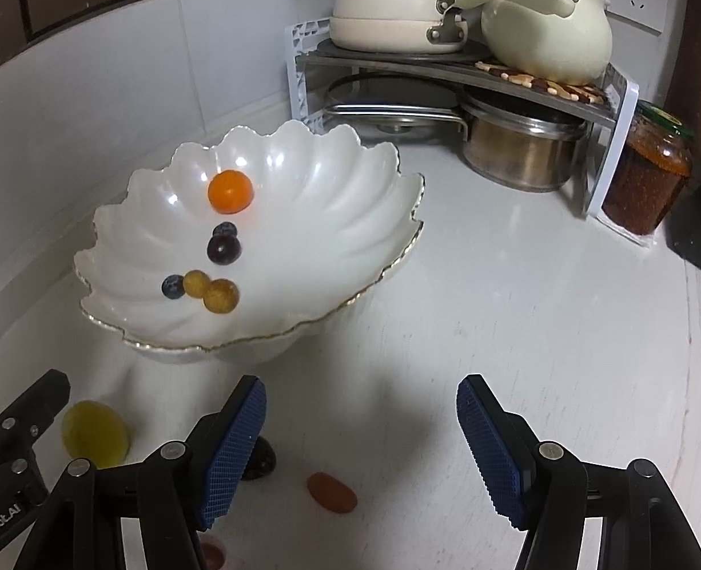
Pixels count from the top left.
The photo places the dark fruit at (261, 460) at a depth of one hundred sixty-eight millimetres.
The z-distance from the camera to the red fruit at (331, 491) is one hundred sixty-three millimetres.
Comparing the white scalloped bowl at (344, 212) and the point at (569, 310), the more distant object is the white scalloped bowl at (344, 212).
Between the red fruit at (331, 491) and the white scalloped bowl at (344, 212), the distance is two hundred thirty-six millimetres.
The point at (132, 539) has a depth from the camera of one hundred forty-three millimetres.
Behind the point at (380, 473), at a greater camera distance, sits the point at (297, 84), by two hundred fifteen millimetres.
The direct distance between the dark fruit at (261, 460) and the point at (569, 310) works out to two hundred fifty-three millimetres.
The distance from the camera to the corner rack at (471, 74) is two hundred ninety-three millimetres.
